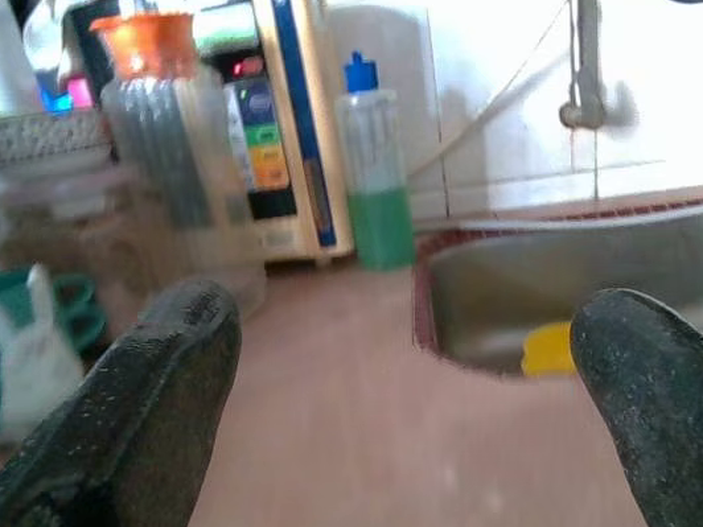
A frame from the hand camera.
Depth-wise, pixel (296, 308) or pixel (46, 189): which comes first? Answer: pixel (46, 189)
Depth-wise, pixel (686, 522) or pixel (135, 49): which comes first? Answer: pixel (686, 522)
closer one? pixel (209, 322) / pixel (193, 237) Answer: pixel (209, 322)
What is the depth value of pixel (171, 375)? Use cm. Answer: 7.0 centimeters
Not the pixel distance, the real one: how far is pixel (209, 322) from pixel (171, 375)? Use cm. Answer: 1.6 centimeters
